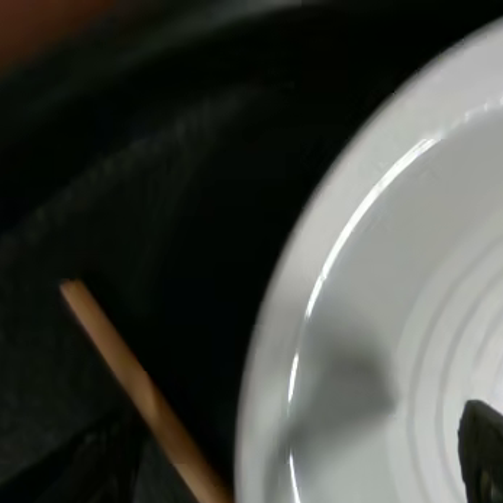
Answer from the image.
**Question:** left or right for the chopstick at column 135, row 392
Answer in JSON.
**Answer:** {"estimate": "left"}

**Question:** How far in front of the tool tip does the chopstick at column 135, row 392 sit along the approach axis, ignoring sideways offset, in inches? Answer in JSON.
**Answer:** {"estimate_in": 0.3}

